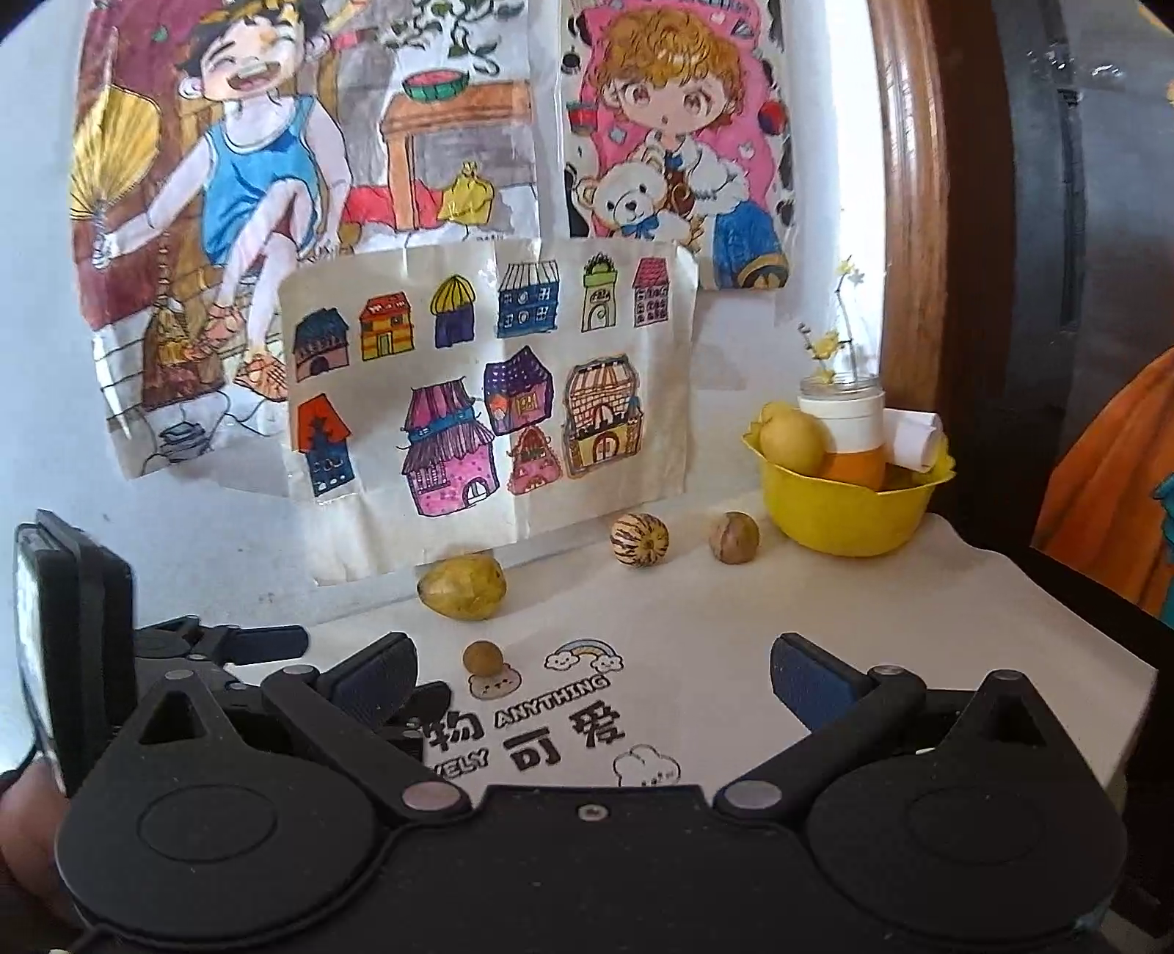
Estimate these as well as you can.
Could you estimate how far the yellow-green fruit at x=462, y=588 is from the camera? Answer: 42.3 centimetres.
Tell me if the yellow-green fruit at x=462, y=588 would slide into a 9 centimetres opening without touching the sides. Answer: Yes.
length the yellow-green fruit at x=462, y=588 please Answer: 7.3 centimetres.
